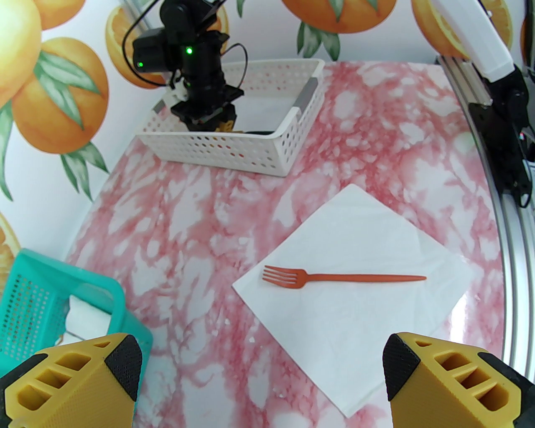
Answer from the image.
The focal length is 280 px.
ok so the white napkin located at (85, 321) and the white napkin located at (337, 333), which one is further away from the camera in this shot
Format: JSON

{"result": "white napkin located at (85, 321)"}

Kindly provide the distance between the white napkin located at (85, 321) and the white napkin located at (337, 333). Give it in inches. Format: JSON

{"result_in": 13}

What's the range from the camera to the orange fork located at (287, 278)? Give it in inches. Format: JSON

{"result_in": 12}

